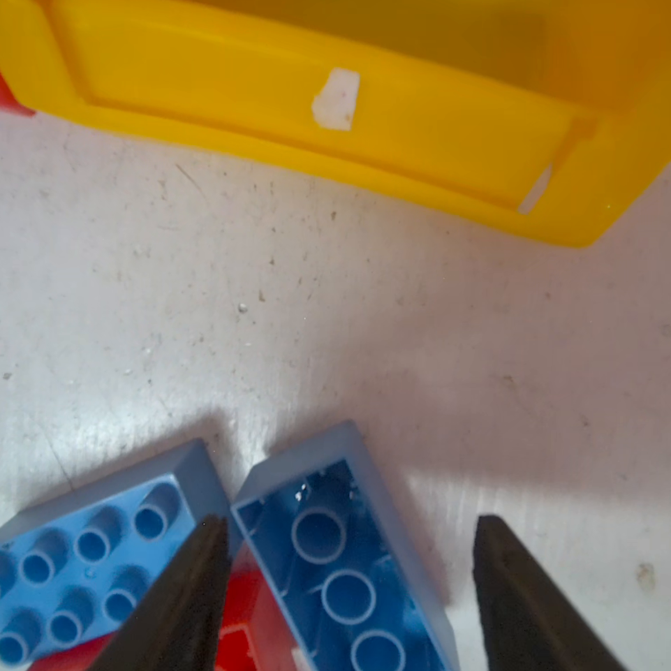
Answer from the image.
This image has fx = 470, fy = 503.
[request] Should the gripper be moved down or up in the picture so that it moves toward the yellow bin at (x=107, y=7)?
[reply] up
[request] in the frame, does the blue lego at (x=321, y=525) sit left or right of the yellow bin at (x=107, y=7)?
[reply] right
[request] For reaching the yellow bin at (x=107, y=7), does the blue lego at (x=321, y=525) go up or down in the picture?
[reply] up
